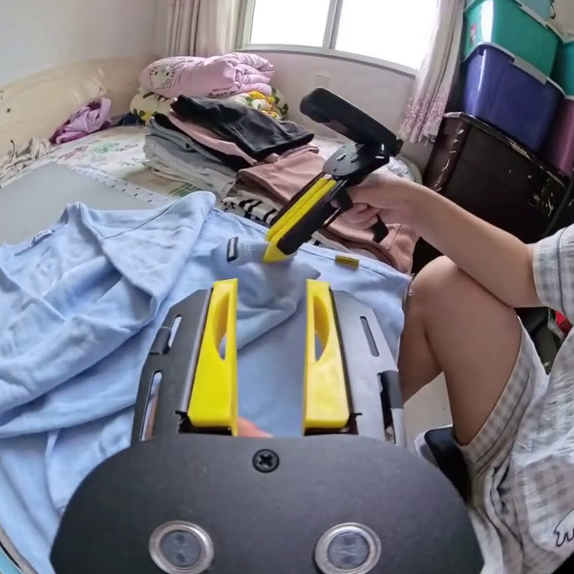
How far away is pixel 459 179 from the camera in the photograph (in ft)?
2.29

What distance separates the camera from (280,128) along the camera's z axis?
1.685ft

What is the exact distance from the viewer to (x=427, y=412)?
0.68m

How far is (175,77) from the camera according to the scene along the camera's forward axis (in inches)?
33.87

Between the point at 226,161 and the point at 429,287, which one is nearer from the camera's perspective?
the point at 429,287

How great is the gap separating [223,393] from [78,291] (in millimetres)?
312

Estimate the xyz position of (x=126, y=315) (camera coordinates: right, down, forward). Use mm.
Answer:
(-180, 34, 225)

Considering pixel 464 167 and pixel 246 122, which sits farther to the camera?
pixel 464 167

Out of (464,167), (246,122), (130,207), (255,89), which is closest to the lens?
(130,207)

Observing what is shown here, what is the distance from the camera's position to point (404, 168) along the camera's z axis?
944 millimetres

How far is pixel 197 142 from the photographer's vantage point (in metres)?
0.49

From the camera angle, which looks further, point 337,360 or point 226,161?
point 226,161

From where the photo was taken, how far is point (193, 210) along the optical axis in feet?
1.09

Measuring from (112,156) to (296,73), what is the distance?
1.23 metres

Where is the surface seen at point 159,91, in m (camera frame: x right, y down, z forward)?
(-0.742, -1.154, 0.950)

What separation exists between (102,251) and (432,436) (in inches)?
29.44

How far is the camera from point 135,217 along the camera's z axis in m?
0.35

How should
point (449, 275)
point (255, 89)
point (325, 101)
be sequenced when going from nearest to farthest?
point (325, 101) < point (449, 275) < point (255, 89)

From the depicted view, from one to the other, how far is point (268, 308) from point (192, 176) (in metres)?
0.44

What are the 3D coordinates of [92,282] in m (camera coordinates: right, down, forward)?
(-0.264, -0.003, 0.250)

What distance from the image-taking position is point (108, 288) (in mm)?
251

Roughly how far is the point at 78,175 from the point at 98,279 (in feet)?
2.04

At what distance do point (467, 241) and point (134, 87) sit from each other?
230.9 cm
